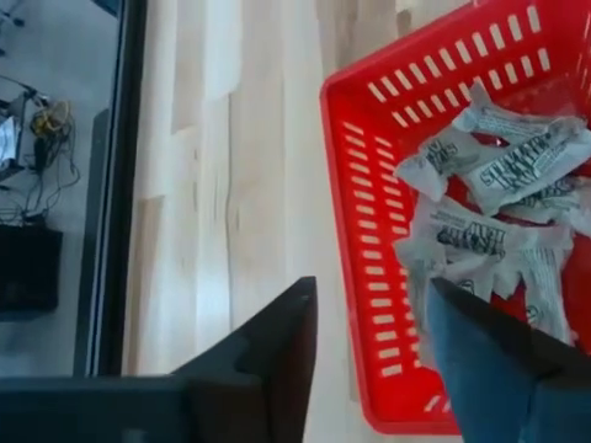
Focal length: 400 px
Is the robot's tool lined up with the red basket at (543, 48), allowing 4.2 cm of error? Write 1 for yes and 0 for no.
0

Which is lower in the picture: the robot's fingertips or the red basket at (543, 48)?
The robot's fingertips

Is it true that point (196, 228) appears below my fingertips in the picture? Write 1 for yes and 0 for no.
0

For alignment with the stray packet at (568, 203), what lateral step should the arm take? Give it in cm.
Right by 8.4 cm

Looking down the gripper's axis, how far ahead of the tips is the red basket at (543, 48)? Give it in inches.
About 3.3 in

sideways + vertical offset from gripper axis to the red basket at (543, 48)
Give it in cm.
Right by 7.5 cm and up by 6.9 cm

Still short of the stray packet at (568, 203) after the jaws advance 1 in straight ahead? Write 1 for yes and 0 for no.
1

